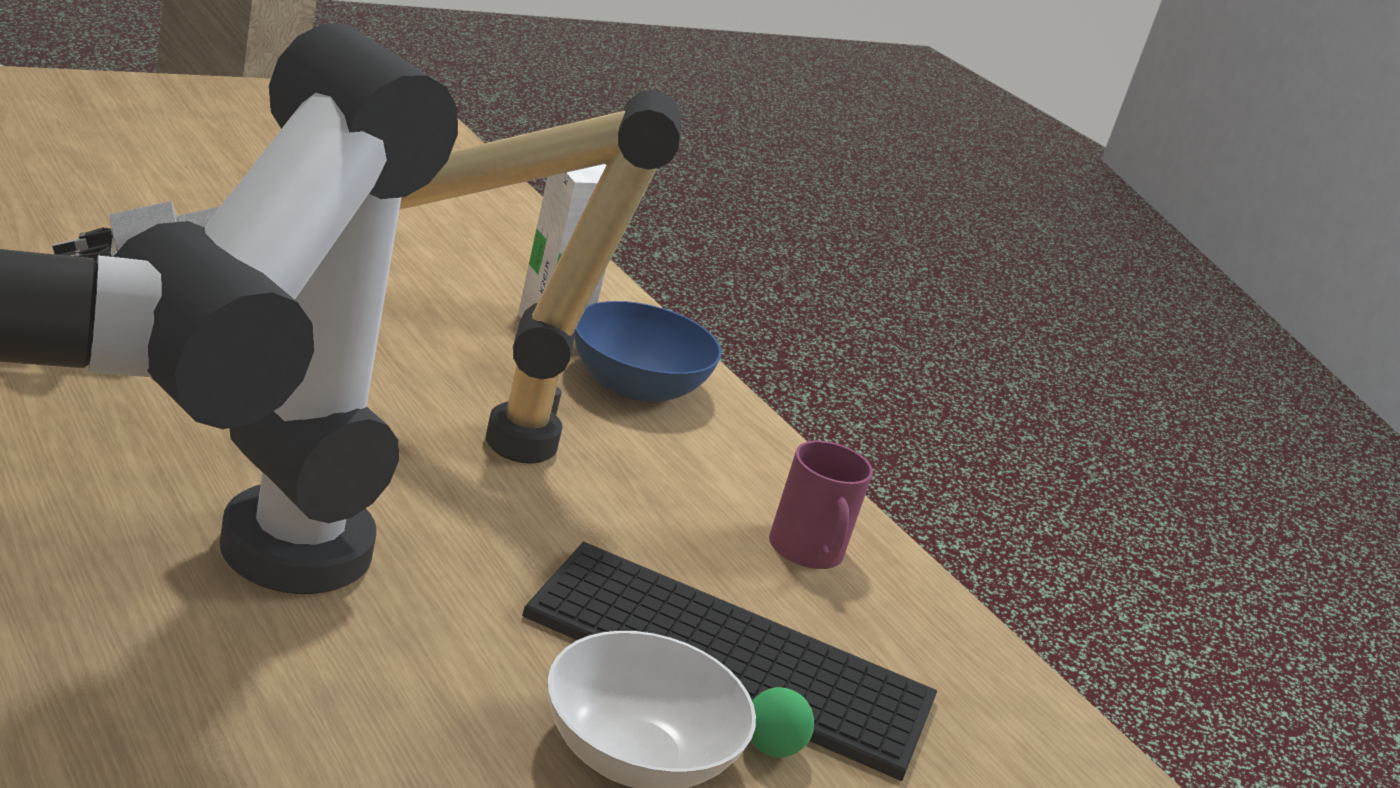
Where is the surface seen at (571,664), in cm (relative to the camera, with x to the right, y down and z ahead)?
(-10.5, 22.1, 130.5)

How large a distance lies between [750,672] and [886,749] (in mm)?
135

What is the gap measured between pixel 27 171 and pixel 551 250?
2.184 ft

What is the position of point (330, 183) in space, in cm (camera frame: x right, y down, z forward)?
(-26.2, -14.9, 113.3)

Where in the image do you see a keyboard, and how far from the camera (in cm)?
[750,646], 142.9 cm

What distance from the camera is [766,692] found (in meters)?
1.321

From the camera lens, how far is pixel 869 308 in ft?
15.205

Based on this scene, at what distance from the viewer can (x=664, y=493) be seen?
165.9cm

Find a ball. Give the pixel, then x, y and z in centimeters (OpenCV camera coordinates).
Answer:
[782,722], at (6.7, 26.6, 129.8)

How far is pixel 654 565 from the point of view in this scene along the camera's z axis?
1.537 metres

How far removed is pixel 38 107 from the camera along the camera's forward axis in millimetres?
2137

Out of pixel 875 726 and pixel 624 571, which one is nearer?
pixel 875 726

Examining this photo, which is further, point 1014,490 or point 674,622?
point 1014,490

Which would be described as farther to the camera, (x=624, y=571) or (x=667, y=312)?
(x=667, y=312)

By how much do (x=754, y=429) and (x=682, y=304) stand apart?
8.274 feet

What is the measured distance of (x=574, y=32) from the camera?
6.406 metres

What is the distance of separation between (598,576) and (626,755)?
22.6cm

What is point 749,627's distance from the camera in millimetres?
1455

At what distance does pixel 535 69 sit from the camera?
5.852m
